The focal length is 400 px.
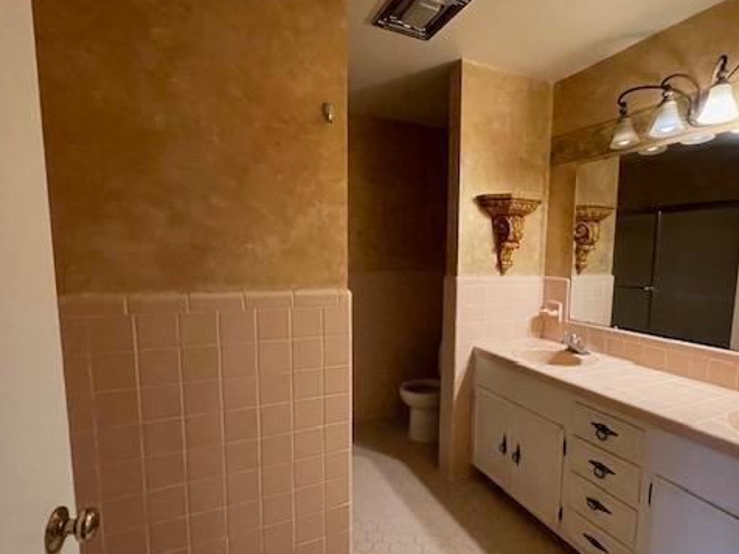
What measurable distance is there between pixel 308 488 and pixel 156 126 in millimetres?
1206

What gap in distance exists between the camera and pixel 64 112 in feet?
3.71

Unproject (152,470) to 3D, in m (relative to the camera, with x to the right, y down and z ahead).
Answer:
(-0.62, 0.57, 1.21)

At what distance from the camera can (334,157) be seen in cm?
135

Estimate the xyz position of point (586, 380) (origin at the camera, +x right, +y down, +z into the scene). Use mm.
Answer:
(905, 434, 1532)

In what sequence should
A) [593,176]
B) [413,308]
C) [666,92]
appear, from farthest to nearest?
1. [413,308]
2. [593,176]
3. [666,92]

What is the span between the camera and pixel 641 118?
70.8 inches

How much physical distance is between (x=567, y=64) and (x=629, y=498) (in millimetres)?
2073

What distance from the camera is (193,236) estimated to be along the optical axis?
4.03ft

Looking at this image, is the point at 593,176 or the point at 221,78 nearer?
the point at 221,78

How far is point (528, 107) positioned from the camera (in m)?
2.24

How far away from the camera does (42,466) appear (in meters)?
0.63

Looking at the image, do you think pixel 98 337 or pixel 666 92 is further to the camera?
pixel 666 92

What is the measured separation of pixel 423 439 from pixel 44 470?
2444mm

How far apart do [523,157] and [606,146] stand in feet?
1.42

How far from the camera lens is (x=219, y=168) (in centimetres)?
124

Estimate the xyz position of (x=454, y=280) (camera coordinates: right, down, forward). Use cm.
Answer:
(48, 2, 217)

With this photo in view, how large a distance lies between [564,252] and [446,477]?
58.7 inches

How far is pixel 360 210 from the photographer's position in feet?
10.0

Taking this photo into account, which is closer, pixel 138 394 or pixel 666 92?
pixel 138 394

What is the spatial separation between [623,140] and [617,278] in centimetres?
69

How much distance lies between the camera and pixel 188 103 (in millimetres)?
1216

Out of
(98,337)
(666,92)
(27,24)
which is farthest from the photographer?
(666,92)
